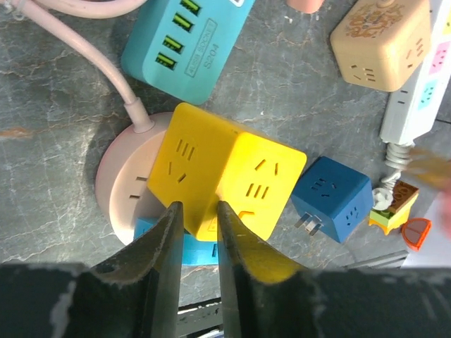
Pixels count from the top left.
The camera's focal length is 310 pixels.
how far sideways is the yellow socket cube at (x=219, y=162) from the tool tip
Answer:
0.4 inches to the right to line up with the yellow socket cube at (x=219, y=162).
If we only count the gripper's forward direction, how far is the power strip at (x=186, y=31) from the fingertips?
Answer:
Roughly 3.2 inches ahead of the tips.
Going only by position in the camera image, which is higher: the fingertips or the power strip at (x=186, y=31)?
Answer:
The power strip at (x=186, y=31) is higher in the camera image.
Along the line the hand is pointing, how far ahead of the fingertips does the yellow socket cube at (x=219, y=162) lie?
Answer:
I'd say 0.5 inches.
